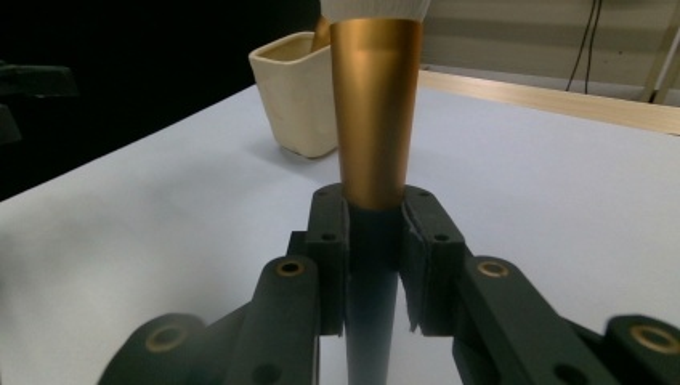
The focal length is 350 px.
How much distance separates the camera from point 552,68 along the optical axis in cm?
130.4

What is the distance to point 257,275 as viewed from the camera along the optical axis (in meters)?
0.265

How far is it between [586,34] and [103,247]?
1.492 meters

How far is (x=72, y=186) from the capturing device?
0.431 metres

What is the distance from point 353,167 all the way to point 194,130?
1.553 ft

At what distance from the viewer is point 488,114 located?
388 mm

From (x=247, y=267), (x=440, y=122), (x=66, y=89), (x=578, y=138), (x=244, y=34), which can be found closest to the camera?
(x=247, y=267)

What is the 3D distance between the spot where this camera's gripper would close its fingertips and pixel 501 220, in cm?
19.2

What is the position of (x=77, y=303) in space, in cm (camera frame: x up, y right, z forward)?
(-8.9, -20.8, 27.5)

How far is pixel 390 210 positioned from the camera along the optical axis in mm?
82

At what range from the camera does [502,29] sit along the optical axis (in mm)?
1345

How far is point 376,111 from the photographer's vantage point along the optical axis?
0.071m

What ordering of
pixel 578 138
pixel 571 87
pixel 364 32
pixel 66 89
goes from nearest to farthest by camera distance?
1. pixel 364 32
2. pixel 66 89
3. pixel 578 138
4. pixel 571 87

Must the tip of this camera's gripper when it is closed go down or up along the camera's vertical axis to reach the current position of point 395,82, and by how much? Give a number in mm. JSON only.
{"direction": "up", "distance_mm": 29}

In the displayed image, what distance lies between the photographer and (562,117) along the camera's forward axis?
359 millimetres

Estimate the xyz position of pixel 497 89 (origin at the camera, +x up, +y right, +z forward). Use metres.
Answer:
(0.141, 0.217, 0.474)

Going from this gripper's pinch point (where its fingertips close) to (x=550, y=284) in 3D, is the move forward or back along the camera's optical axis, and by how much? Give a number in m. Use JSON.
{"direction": "forward", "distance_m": 0.105}

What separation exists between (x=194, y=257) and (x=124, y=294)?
5.8 cm

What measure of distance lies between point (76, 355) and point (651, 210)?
0.417 metres

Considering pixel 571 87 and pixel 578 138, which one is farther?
pixel 571 87

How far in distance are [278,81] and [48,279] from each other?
0.268 metres

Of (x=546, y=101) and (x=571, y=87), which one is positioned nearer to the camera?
(x=546, y=101)

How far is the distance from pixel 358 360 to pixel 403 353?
0.118 m

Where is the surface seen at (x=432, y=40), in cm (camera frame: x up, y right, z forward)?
(67.5, 41.5, 155.2)

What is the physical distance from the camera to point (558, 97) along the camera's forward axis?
0.434 metres

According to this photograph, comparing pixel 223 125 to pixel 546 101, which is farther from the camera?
pixel 223 125

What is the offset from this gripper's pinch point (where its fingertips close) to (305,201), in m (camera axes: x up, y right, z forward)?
(-0.002, -0.040, 0.212)
